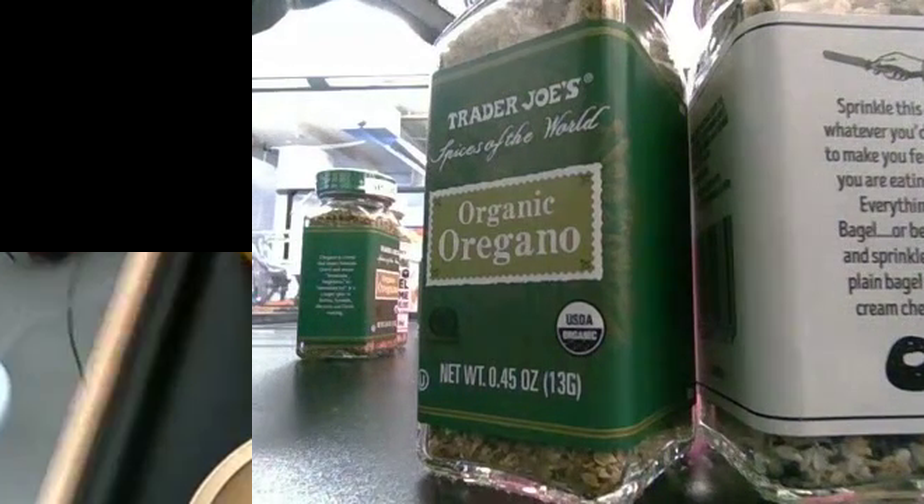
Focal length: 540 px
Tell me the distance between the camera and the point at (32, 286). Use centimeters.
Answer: About 157.1 centimetres.
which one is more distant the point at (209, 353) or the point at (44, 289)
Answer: The point at (44, 289).
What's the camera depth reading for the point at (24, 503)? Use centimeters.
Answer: About 128.2 centimetres.
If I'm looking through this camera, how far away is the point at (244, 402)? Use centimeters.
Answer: About 26.5 centimetres.
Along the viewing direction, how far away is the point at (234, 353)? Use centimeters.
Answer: About 28.0 centimetres.
